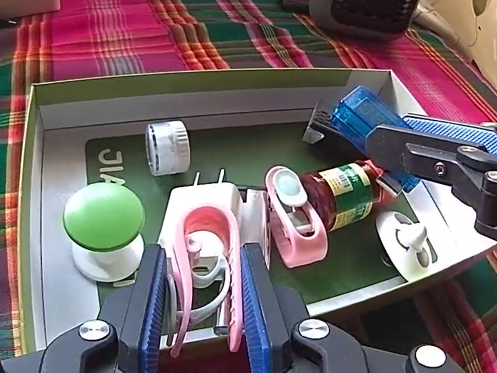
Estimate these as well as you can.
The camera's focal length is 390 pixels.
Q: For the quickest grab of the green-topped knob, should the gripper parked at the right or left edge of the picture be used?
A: left
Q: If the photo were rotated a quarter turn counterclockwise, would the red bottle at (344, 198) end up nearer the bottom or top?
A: top
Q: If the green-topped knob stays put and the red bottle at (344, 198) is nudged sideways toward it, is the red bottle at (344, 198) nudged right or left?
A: left
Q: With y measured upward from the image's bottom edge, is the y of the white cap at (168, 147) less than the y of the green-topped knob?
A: no
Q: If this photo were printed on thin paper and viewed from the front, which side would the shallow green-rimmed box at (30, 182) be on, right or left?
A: left
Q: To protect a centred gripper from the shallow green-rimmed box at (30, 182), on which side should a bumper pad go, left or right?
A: left
